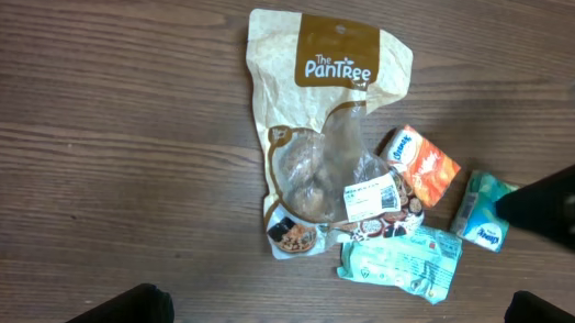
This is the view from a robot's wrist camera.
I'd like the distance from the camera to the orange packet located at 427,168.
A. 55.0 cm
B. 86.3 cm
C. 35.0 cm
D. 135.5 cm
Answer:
C. 35.0 cm
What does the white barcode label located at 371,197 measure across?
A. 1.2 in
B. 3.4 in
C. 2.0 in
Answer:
A. 1.2 in
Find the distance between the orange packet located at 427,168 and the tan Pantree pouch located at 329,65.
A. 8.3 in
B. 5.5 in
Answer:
B. 5.5 in
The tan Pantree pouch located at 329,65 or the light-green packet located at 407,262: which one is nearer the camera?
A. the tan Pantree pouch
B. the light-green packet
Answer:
A. the tan Pantree pouch
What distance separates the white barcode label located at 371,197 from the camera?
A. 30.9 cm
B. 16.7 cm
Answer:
A. 30.9 cm
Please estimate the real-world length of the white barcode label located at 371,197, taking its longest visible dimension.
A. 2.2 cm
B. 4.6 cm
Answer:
B. 4.6 cm
